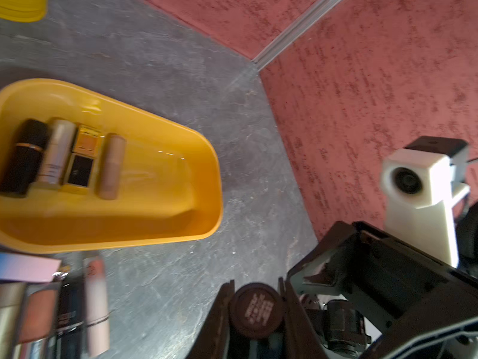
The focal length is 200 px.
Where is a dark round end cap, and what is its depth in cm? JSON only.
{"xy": [255, 305], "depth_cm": 7.5}
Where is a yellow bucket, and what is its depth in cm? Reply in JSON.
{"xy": [167, 205], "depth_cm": 32.6}
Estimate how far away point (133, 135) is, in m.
0.304
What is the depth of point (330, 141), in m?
0.712
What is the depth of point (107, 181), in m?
0.256
